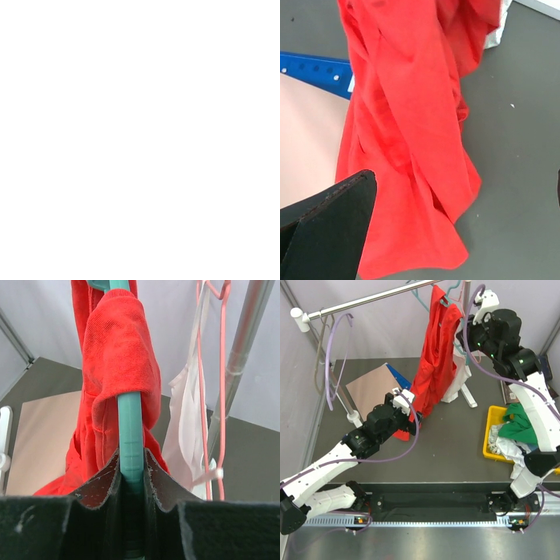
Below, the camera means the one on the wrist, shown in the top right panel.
The spot at column 524, row 83 vs the spot at column 380, row 146: is the first one nearer the camera? Return a boolean.
=> False
Estimate the true distance between the spot at column 380, row 146 and the spot at column 292, row 90. Report lengths in centimetres. No need to be exact.
=> 20 centimetres
How far away does the spot at column 313, row 61 sit from the point where this was shot in centimetres? No need to be exact.
=> 48 centimetres
Along the viewing direction, how far away is the spot at column 289, row 94 in centimetres? No need to be exact.
=> 44 centimetres
Is the spot at column 298, row 51 less than 24 centimetres from the camera? Return a boolean.
=> False
